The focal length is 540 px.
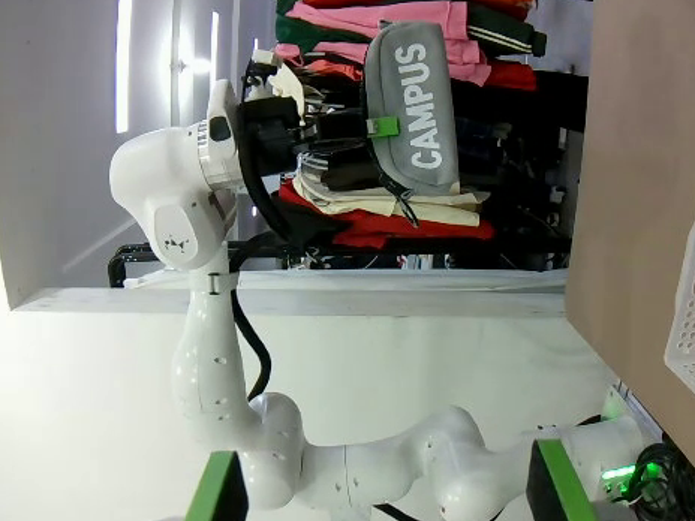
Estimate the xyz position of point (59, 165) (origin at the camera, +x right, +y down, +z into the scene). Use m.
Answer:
(-1.369, -0.468, 2.319)

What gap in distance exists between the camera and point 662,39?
59.5cm

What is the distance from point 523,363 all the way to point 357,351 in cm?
61.6

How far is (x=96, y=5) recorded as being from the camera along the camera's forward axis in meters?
2.470

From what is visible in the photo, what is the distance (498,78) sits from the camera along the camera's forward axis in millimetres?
1693

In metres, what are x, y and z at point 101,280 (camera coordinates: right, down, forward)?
(-1.358, 0.093, 2.795)

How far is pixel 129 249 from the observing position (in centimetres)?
210.4

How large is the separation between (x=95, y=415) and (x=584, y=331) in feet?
6.022

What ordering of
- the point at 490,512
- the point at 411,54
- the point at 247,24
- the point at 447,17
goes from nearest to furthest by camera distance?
the point at 411,54 < the point at 490,512 < the point at 447,17 < the point at 247,24

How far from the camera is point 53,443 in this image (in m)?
1.970

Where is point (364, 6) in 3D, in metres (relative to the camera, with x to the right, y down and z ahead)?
(0.048, -0.842, 1.674)

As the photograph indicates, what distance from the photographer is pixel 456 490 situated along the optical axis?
2.542ft

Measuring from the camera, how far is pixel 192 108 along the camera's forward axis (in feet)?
13.739

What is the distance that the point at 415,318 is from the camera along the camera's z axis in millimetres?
1852

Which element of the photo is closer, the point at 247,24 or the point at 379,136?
the point at 379,136

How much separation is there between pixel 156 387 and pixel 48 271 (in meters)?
0.864

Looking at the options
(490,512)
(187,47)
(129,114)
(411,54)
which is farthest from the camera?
(187,47)

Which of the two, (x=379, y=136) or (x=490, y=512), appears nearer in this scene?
(x=379, y=136)

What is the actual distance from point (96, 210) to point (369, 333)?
5.760 ft

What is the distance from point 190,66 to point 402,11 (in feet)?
9.770

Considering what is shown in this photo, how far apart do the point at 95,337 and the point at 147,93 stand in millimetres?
2031

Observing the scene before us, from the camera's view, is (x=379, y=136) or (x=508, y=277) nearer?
(x=379, y=136)

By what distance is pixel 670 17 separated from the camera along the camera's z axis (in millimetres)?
570
